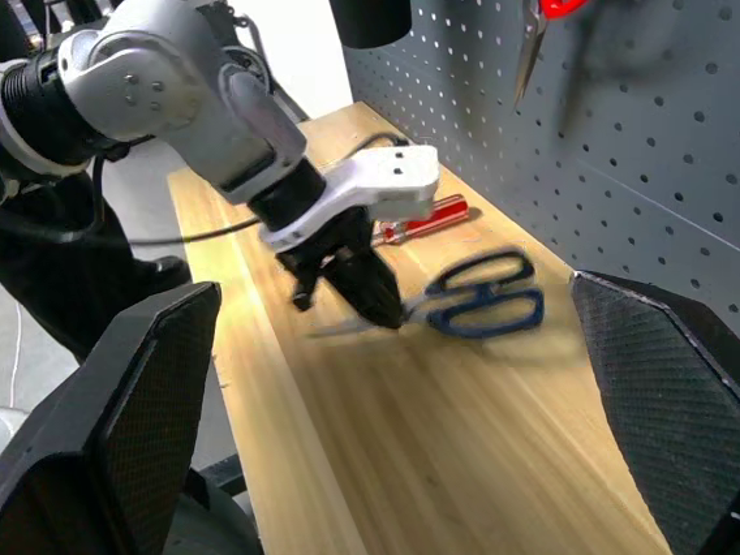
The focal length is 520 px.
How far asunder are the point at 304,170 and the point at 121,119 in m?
0.10

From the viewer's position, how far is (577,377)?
1.129 feet

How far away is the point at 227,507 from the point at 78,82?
43.9 centimetres

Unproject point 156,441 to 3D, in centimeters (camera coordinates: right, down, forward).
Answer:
(-3.0, 2.3, 7.1)

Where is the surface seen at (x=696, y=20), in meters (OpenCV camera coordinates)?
(0.157, -0.124, 0.247)

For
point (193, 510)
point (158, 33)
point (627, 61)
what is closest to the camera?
point (158, 33)

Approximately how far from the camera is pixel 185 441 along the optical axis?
82 mm

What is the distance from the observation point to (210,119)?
0.26m

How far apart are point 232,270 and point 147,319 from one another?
434 millimetres

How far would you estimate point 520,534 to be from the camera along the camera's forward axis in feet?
0.92

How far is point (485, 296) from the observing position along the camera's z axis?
0.41m

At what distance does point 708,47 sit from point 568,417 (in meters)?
0.21

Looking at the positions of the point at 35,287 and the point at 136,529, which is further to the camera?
the point at 35,287

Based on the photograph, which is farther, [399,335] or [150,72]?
[399,335]

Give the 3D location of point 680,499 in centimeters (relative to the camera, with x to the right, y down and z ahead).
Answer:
(4.3, 3.1, 7.4)

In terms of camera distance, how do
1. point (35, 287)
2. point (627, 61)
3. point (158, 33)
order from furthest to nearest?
point (35, 287), point (627, 61), point (158, 33)

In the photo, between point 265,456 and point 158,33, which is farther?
point 265,456

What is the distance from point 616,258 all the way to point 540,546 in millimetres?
217

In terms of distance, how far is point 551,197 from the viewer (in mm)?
432

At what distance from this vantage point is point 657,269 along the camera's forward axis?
356 millimetres

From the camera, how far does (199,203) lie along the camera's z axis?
1.987 feet

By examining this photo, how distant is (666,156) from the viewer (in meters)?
0.30

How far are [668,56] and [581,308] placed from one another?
0.24 metres
